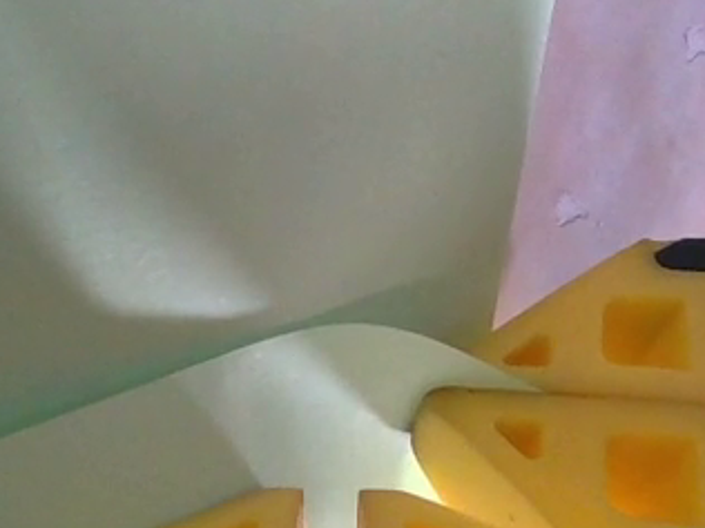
Is the gap between the camera and pixel [219, 402] smaller than 0.2 m? Reply YES or NO.
YES

camera to pixel [364, 201] distance pls
0.100 m

which one is more distant pixel [293, 243] or pixel [63, 194]
pixel [293, 243]

Given pixel [184, 404] and pixel [639, 477], return the one closer to the camera.
pixel [184, 404]

camera to pixel [554, 194] distance pls
0.139 m

Next, the distance between pixel [63, 194] and pixel [364, 201].
0.040 m

Measure how far pixel [293, 243] and pixel [554, 194] are from each other.
0.060 m

